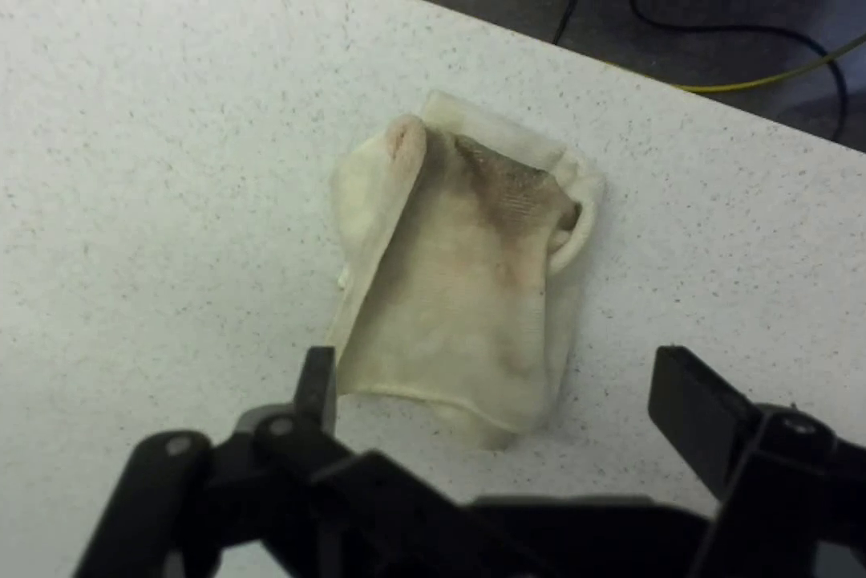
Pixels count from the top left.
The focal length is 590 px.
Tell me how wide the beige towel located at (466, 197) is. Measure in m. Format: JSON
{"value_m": 0.123}
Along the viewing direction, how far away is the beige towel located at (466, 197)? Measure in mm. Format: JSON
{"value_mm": 288}
